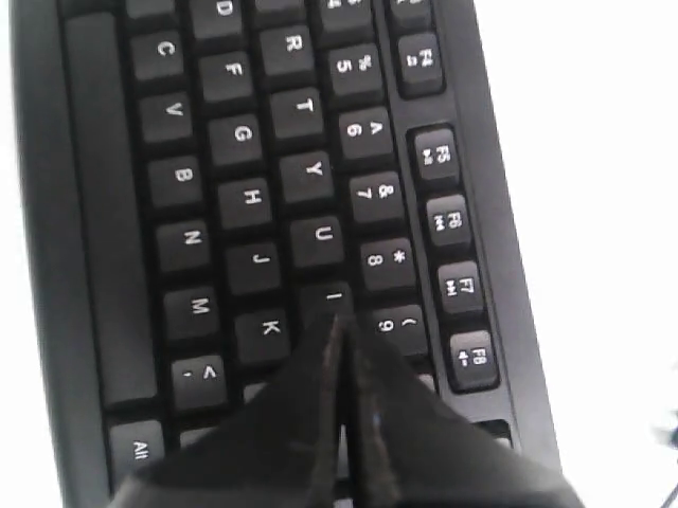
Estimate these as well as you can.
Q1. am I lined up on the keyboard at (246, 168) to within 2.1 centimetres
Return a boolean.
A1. false

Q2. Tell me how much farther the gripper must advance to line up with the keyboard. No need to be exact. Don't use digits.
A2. five centimetres

